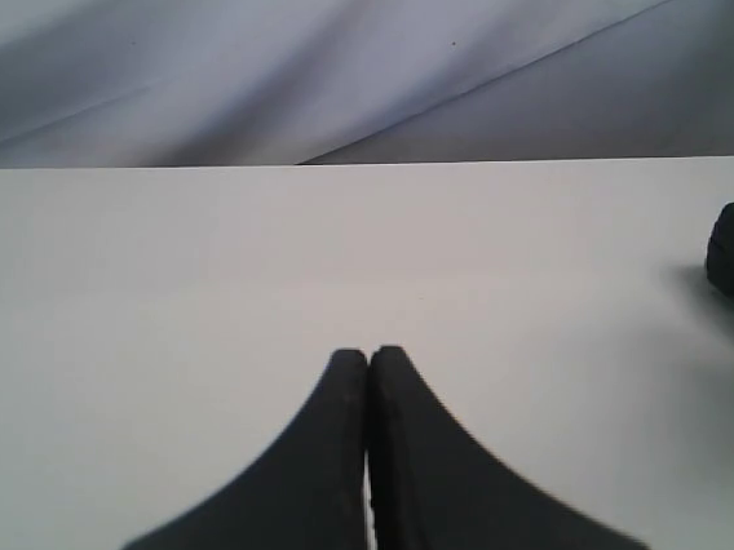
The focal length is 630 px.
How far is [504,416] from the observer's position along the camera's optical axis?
0.383 m

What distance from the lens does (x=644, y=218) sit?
1.949 ft

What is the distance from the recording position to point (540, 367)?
0.419 meters

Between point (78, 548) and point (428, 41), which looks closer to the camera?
point (78, 548)

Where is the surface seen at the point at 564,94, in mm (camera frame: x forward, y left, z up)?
(986, -306, 280)

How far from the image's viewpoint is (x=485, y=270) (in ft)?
1.698

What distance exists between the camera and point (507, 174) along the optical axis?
0.680 metres

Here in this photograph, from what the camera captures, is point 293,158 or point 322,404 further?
point 293,158

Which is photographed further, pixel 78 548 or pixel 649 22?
pixel 649 22

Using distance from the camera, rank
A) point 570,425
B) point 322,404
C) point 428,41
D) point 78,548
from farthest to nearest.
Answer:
point 428,41, point 570,425, point 78,548, point 322,404

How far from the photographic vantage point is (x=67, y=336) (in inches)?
17.43

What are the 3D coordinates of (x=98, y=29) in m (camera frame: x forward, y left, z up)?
(0.860, 0.365, 0.336)

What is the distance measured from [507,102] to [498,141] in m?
0.063

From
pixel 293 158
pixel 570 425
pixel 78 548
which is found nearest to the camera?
pixel 78 548

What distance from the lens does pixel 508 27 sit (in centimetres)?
91.9

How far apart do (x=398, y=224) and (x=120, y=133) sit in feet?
1.830

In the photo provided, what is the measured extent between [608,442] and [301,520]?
344 mm

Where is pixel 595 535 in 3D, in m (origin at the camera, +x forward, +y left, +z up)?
(0.060, -0.021, -0.024)

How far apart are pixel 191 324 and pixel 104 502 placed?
0.148m

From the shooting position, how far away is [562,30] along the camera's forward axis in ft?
3.061

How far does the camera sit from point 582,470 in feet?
1.148

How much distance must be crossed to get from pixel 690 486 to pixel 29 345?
1.355ft

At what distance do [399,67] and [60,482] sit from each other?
2.461 feet
